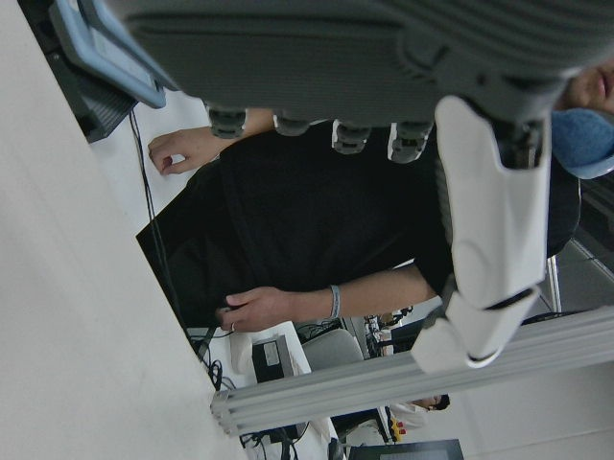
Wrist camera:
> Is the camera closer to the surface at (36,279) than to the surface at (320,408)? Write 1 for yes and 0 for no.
1
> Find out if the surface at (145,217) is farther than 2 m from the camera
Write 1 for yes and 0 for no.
0
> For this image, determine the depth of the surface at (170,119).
0.988 m
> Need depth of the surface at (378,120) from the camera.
0.101 m
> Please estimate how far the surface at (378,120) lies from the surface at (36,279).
0.417 m
